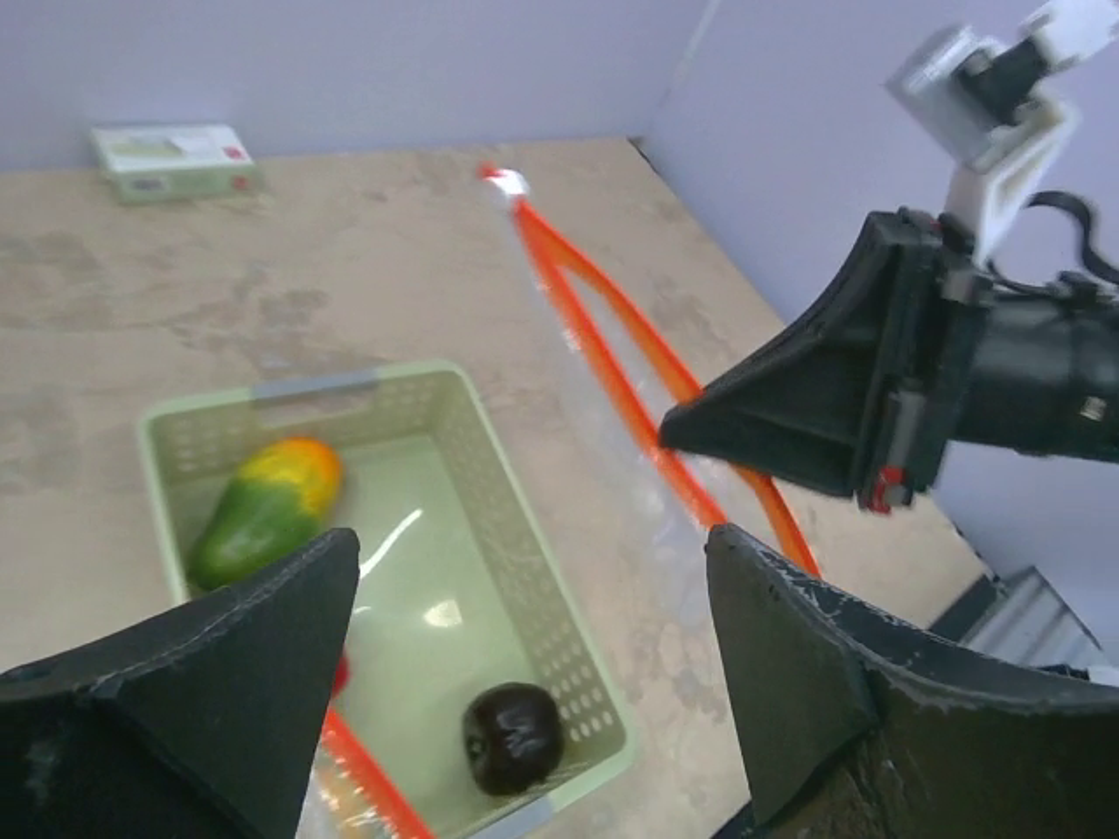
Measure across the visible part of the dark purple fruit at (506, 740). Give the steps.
Actual size: about 5.9 cm
Opposite edges: (466, 752), (562, 725)
Size in the image = sqrt((562 - 466)^2 + (752 - 725)^2) = 100 px
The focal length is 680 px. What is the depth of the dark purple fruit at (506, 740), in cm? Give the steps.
Depth = focal length * actual size / size in the image = 680 * 5.9 / 100 = 40.1 cm
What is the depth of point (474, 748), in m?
0.402
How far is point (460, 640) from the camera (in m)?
0.467
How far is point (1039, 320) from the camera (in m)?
0.224
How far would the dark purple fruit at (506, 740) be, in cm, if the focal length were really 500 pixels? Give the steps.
Depth = focal length * actual size / size in the image = 500 * 5.9 / 100 = 29.5 cm
